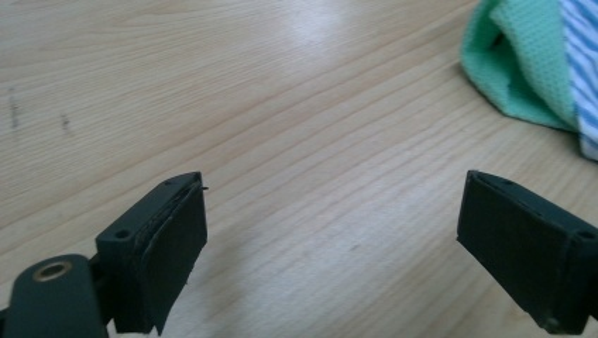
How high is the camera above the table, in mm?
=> 118mm
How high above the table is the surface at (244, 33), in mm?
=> 0mm
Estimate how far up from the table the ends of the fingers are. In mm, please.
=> 16mm
